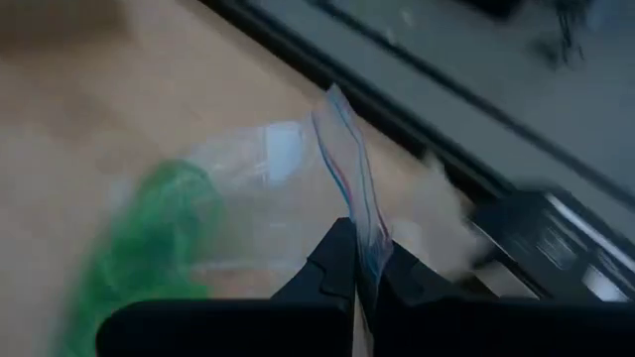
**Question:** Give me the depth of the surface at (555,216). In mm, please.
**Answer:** I'd say 166 mm.

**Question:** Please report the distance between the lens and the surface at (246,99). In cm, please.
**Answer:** That's 26.5 cm.

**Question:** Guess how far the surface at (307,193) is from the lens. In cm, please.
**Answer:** It's 23.2 cm away.

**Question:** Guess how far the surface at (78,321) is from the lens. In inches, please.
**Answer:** Close to 6.9 in.

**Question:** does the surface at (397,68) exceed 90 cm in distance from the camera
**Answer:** yep

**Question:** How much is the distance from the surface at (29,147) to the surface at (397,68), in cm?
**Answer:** Close to 141.6 cm.

